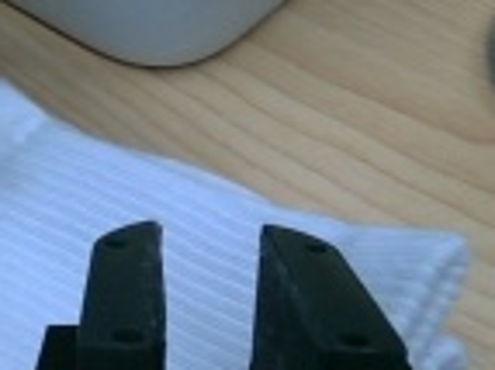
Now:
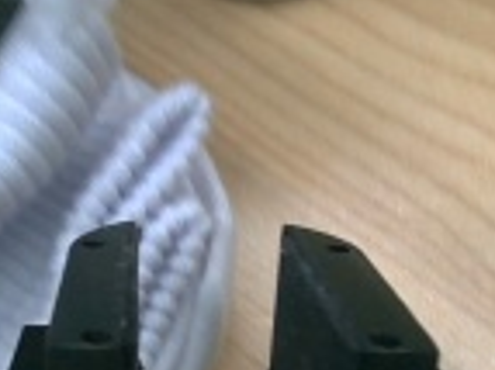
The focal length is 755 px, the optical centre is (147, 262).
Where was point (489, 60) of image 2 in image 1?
[334, 125]
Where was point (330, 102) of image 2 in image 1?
[208, 151]
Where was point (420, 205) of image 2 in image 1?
hidden
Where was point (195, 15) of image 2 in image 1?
[99, 78]
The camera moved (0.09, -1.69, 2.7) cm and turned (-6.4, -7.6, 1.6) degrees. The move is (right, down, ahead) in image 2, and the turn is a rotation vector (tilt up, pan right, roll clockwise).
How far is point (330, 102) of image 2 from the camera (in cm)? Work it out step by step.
Same point in image 1: (208, 151)
Lens distortion: small
Without the rotation = (208, 151) rotated by (6.4, 7.6, -1.6) degrees = (309, 57)
Parallax in y = 57 - 102 = -45 px
Pixels from centre = 57 - 262 = -205 px
Depth = (focal length · move down - pixels from centre · move ahead) / parallax = (755 · (-1.69) - (-205) · 2.7) / (-45) = (-1275.95 - (-553.5)) / (-45) = -722.45 / (-45) = 16.1 cm
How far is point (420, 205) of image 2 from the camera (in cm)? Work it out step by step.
Same point in image 1: hidden, so can't triangulate
Estimated depth ≈ 14.8 cm
